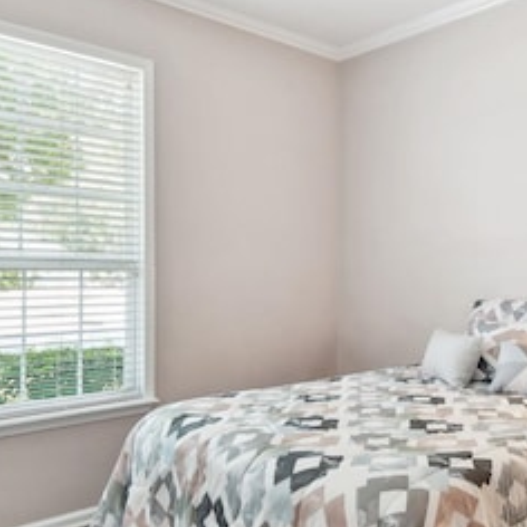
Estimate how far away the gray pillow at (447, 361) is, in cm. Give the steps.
Opposite edges: (425, 348), (478, 365)
Actual size ≈ 25.6 cm
Size in pixels = √((478 - 425)² + (365 - 348)²) = 56 px
Focal length ≈ 640 px
Depth = focal length · actual size / size in pixels = 640 · 25.6 / 56 = 292.6 cm
